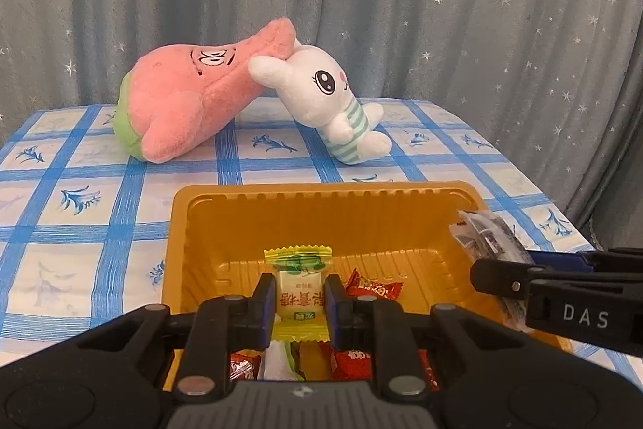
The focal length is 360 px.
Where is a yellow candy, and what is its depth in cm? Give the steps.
Position in the image: (297, 285)
Endpoints: (297, 245), (303, 340)
Size in the image = sqrt((303 - 297)^2 + (340 - 245)^2) = 95 px
Physical size ≈ 4.2 cm
Depth = focal length * physical size / size in the image = 360 * 4.2 / 95 = 15.9 cm
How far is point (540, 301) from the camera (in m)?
0.13
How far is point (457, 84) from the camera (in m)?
0.75
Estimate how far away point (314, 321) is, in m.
0.14
